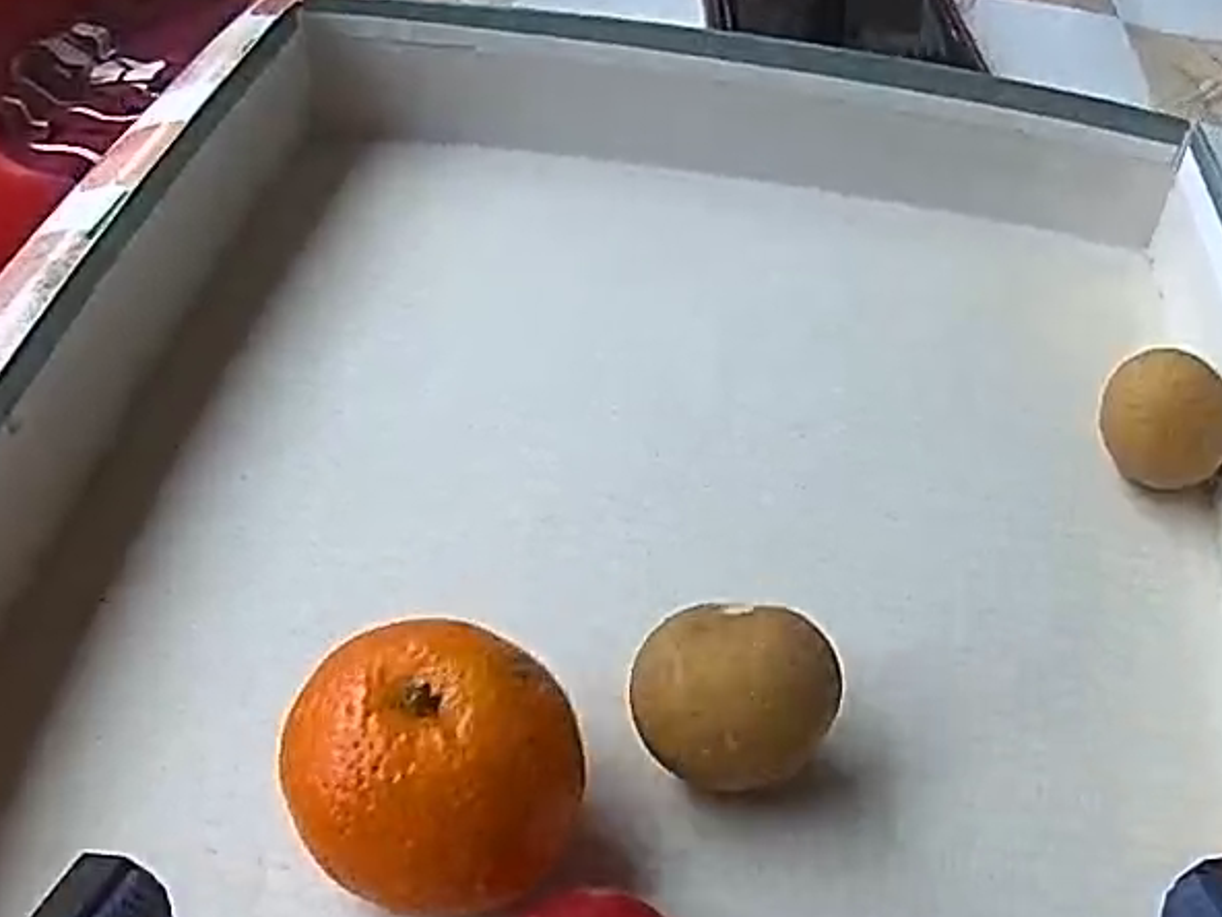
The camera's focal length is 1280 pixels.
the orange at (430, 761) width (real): 3.7 cm.
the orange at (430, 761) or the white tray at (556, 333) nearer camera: The orange.
